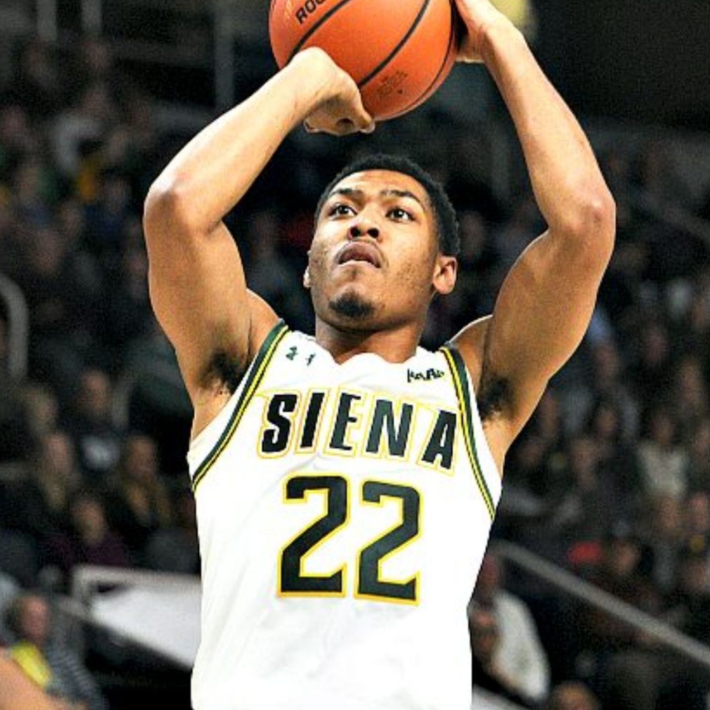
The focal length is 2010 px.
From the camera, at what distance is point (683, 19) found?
661 inches

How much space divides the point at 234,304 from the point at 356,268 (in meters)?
0.29

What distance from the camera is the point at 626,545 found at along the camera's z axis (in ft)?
39.4

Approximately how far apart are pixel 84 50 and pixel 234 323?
32.5 ft

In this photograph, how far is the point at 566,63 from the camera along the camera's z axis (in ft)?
55.5

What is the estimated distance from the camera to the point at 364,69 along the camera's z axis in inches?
185

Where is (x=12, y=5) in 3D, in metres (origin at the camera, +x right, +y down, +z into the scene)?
(-2.62, -2.67, 15.36)

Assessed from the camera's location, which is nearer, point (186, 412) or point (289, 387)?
point (289, 387)

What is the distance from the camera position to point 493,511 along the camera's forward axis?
4.57 m

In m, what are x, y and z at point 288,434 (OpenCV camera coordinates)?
(-0.15, 0.18, 4.46)

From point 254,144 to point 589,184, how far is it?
77 cm

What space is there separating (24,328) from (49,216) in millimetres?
1287

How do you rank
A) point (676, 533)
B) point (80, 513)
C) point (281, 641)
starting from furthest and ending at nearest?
point (676, 533)
point (80, 513)
point (281, 641)

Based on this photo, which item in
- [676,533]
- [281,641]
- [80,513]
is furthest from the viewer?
[676,533]

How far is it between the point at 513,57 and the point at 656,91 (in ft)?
41.1

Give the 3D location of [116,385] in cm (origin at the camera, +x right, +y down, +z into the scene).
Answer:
(-143, 18, 1201)

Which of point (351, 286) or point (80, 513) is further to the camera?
point (80, 513)

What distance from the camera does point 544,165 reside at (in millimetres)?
4571

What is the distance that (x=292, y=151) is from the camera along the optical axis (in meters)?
14.4

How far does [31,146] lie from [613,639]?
4.94 metres

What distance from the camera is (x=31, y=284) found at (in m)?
12.0

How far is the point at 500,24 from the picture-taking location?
4.71m

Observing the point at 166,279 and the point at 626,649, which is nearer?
the point at 166,279
